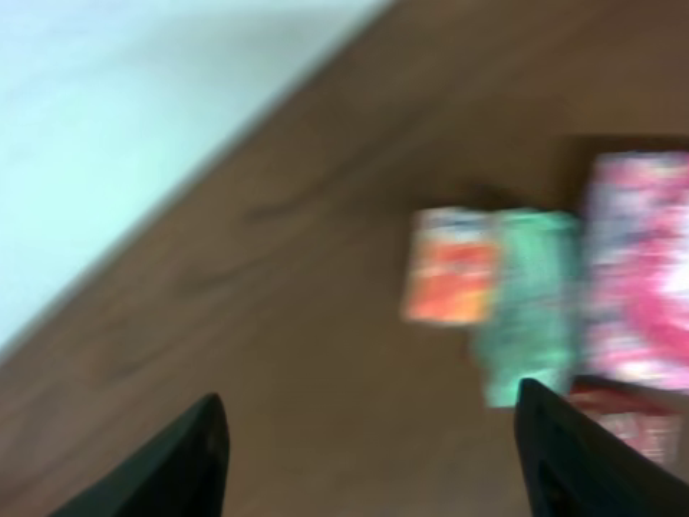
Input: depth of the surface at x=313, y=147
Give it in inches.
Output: Close to 15.2 in.
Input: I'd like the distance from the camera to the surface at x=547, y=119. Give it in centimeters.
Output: Roughly 33.3 cm from the viewpoint.
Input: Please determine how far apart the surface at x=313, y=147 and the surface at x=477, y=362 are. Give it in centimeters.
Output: Somewhere around 21.3 cm.
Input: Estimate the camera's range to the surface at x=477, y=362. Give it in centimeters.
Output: The camera is 30.3 cm from the surface at x=477, y=362.
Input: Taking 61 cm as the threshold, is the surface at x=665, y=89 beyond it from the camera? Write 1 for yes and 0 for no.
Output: 0
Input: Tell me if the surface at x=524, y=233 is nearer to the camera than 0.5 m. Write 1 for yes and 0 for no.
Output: 1
